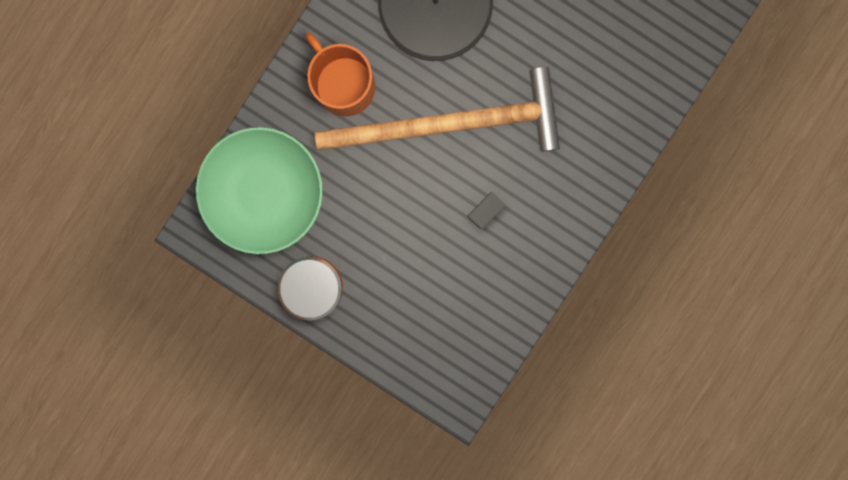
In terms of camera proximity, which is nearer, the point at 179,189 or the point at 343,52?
the point at 343,52

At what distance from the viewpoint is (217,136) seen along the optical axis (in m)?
2.222

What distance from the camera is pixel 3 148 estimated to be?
7.291 ft

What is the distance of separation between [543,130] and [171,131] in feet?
3.803

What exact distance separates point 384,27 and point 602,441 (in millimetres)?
1255

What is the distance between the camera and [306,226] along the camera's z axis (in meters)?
1.315

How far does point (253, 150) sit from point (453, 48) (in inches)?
11.91

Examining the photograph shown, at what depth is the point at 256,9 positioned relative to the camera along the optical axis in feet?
7.275

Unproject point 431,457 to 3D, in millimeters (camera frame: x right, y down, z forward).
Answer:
(17, 491, 2236)

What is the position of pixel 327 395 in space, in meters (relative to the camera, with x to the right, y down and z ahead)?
(-0.218, 0.351, 2.233)

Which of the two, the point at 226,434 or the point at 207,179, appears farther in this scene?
the point at 226,434

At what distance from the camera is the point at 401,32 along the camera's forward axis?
132.8cm

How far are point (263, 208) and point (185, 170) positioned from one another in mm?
940

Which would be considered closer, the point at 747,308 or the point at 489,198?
the point at 489,198

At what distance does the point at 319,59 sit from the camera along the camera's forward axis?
1274mm

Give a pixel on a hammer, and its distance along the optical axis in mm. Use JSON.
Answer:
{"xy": [459, 121], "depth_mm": 1323}

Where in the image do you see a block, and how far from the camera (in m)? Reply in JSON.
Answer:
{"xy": [486, 210], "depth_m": 1.316}

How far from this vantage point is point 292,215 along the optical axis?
134.2 centimetres

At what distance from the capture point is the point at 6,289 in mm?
2228
